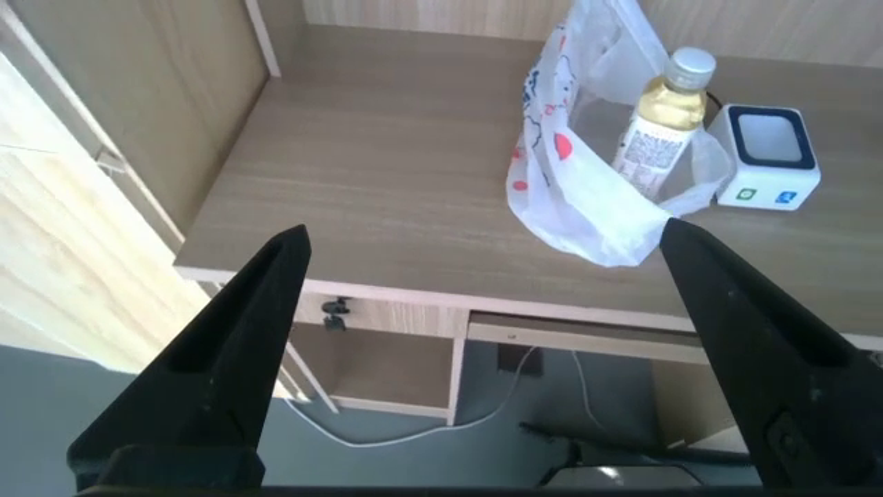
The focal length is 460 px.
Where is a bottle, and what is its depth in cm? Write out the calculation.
Position in the image: (669, 109)
Edges: (638, 101), (691, 134)
Apparent size = √((691 - 638)² + (134 - 101)²) = 62 px
Actual size ≈ 5.7 cm
Distance from the camera = focal length · actual size / apparent size = 460 · 5.7 / 62 = 42.3 cm
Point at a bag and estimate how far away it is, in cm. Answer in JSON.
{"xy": [581, 207], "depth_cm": 45.4}
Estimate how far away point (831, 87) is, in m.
0.669
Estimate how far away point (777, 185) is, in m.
0.506
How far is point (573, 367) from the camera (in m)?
1.145
